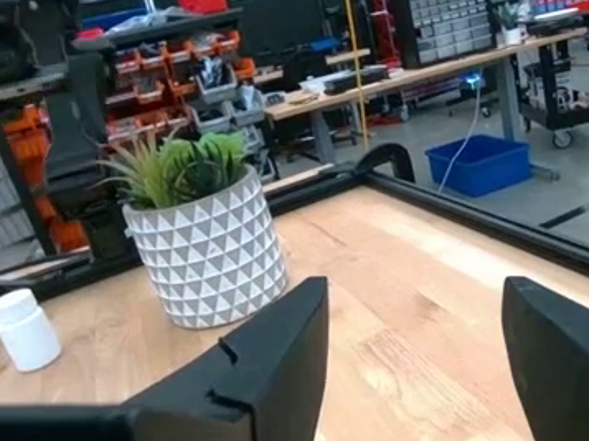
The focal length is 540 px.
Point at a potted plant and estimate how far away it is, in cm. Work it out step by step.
Position in the image: (192, 194)
Edges: (137, 247), (264, 200)
Size in the image = √((264 − 137)² + (247 − 200)²) = 135 px
Actual size ≈ 12.2 cm
Depth = focal length × actual size / size in the image = 540 × 12.2 / 135 = 48.8 cm
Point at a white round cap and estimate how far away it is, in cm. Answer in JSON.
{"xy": [14, 308], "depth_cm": 49.1}
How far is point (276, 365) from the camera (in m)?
0.068
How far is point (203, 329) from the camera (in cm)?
50.3
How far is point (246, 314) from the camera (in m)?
0.507
